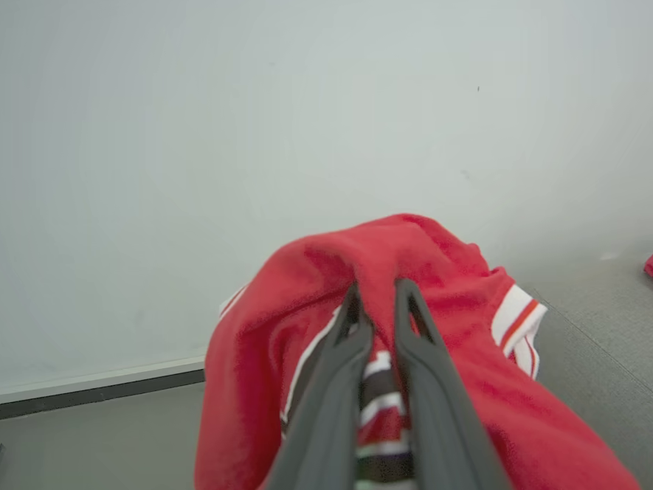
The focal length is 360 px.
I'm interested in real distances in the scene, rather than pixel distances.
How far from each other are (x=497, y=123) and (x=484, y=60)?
0.122 metres

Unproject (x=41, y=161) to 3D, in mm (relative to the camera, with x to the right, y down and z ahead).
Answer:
(-392, -115, 544)

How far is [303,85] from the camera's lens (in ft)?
1.882

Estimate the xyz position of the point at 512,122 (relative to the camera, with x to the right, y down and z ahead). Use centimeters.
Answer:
(37.1, -24.6, 68.4)

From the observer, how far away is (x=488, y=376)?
98mm

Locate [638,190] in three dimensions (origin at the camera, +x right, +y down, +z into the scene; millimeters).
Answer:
(841, -151, 862)

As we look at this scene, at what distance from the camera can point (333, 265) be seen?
0.367 feet

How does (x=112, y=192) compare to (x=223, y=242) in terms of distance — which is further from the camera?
(x=223, y=242)

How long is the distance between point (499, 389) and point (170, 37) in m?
0.580

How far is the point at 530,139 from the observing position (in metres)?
0.710

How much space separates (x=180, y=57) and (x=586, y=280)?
70.9 cm

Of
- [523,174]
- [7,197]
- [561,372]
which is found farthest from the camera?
[523,174]

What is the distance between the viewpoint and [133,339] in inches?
28.12

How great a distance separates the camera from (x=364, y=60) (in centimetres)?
57.5

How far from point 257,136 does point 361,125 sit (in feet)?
0.568

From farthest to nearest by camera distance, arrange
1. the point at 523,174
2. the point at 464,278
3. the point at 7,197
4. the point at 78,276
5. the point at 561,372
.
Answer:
the point at 523,174
the point at 78,276
the point at 7,197
the point at 561,372
the point at 464,278

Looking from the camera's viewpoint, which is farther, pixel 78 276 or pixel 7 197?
pixel 78 276

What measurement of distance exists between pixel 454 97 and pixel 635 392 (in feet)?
1.771

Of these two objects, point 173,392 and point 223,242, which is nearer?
point 223,242

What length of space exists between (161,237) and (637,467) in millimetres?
754

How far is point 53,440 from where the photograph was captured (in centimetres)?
68.1

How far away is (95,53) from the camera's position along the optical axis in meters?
0.501

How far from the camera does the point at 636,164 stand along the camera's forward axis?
2.669 feet
